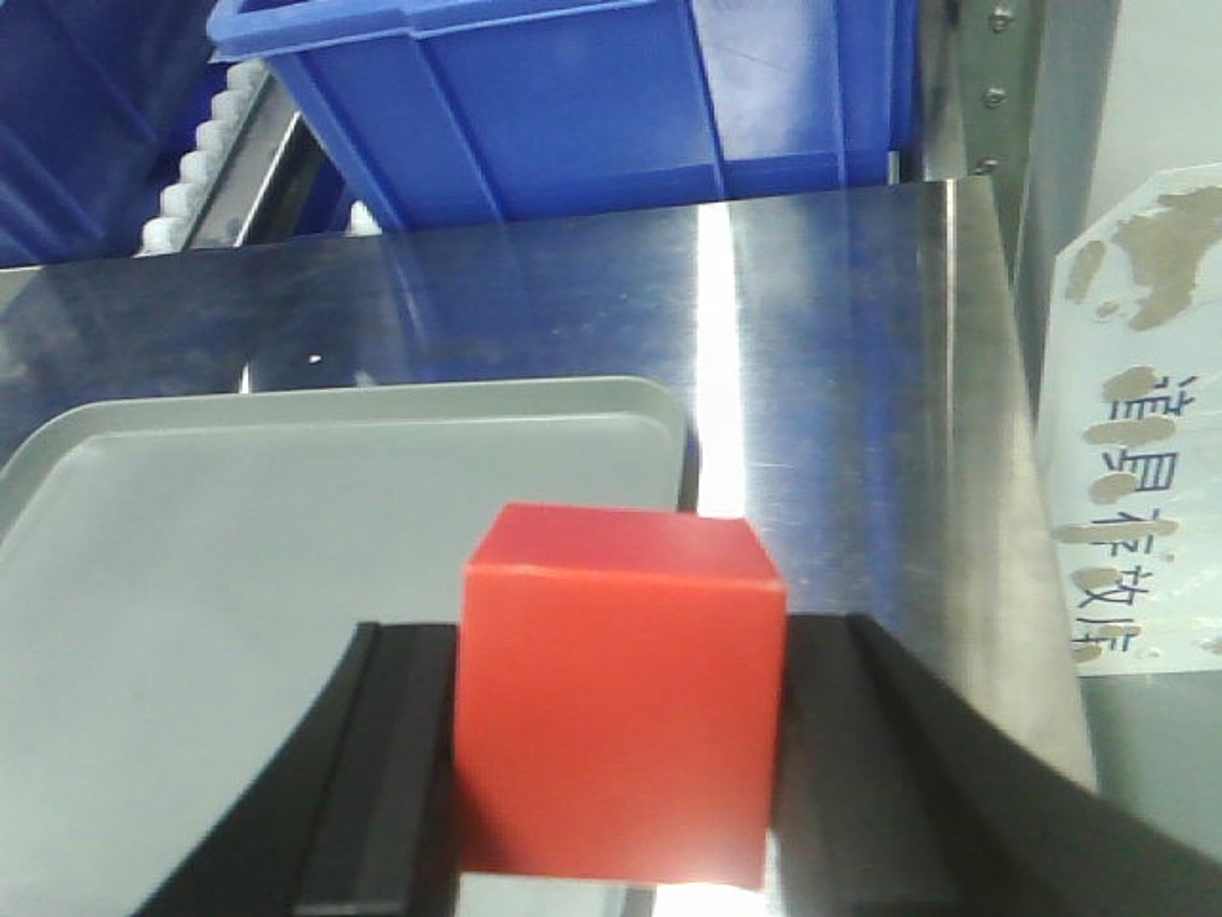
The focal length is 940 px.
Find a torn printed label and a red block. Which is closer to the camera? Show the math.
Torn printed label: pixel (1137, 423), depth ≈ 84.4 cm
Red block: pixel (621, 669), depth ≈ 9.8 cm
Comparison: 9.8 < 84.4
Answer: red block
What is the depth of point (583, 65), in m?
0.476
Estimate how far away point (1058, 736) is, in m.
0.291
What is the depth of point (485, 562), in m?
0.098
